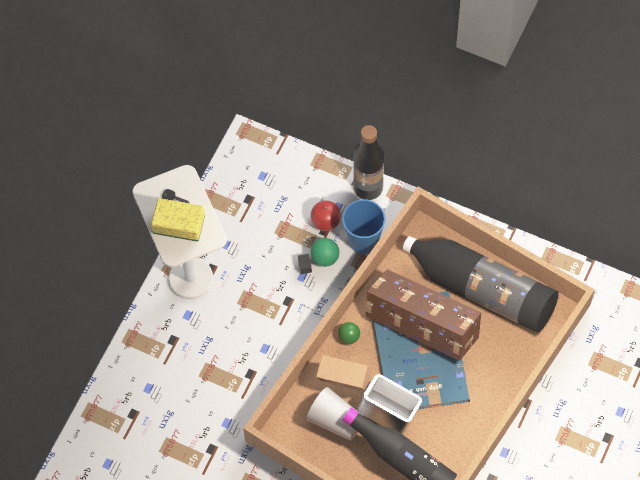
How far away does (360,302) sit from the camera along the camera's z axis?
381.0 centimetres

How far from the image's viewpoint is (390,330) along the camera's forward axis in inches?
148.35

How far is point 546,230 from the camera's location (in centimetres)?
487.6

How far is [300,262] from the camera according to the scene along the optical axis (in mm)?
3823

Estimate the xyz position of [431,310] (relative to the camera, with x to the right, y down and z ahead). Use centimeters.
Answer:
(21.0, 13.3, 369.1)

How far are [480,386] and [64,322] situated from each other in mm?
1412

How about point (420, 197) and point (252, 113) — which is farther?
point (252, 113)

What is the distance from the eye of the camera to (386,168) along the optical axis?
4.956 m

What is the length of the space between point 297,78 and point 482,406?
158.4cm

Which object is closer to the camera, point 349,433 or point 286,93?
point 349,433

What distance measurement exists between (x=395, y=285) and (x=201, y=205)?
420mm

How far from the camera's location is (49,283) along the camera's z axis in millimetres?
4836

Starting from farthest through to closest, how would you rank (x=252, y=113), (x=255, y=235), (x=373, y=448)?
(x=252, y=113), (x=255, y=235), (x=373, y=448)

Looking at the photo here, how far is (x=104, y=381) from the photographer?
375.2cm

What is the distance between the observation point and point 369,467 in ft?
12.033

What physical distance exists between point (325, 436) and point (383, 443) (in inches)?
5.76

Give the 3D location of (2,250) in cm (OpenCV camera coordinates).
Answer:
(-79.1, 2.6, 487.6)
